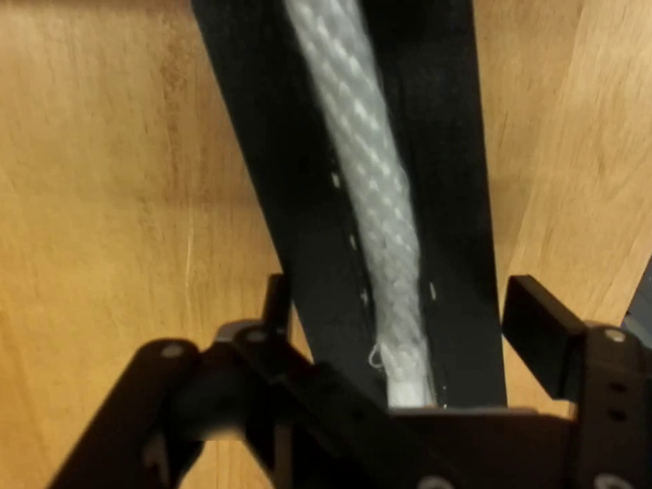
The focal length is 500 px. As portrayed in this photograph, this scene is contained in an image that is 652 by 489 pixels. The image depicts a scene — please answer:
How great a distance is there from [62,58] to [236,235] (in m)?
0.091

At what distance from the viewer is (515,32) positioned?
0.187 meters

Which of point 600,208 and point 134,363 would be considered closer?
point 134,363

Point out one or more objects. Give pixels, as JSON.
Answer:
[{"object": "braided white rope", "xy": [373, 170]}]

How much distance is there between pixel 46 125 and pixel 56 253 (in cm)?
5.5

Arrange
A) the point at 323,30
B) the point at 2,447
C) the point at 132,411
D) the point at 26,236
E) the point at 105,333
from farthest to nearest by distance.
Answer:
the point at 2,447, the point at 105,333, the point at 26,236, the point at 323,30, the point at 132,411

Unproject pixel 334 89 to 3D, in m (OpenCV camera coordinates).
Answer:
(0.002, -0.040, 0.130)

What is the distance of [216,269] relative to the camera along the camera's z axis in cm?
22.0

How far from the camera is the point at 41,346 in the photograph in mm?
228

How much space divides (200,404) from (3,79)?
141 millimetres

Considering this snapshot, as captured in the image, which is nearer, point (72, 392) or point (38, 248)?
point (38, 248)

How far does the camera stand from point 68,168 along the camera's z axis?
0.190m

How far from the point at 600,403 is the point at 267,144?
0.321 feet

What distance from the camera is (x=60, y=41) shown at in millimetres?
169

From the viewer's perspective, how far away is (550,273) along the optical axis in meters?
0.244

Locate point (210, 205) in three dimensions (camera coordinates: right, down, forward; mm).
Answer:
(-48, -16, 205)

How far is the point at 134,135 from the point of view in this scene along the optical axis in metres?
0.187

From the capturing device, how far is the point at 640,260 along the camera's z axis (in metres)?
0.247
